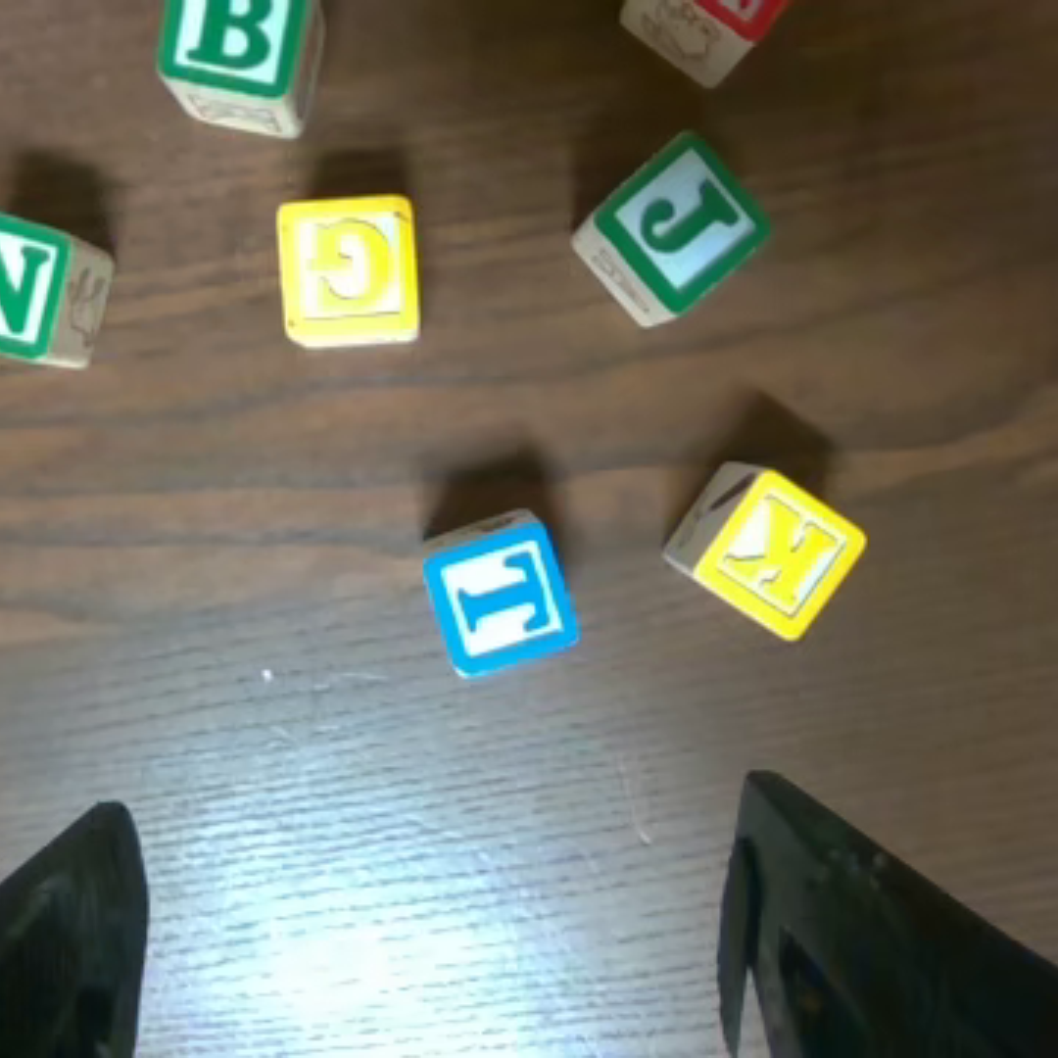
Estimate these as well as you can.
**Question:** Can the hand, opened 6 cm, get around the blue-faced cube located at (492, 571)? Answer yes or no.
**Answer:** Yes

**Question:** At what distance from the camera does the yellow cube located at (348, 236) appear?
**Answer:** That's 21.1 cm.

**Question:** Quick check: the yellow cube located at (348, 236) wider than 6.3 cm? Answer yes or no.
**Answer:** No

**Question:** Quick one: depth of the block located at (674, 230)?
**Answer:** About 21.1 cm.

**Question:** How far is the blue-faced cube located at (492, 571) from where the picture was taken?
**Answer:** That's 21.9 cm.

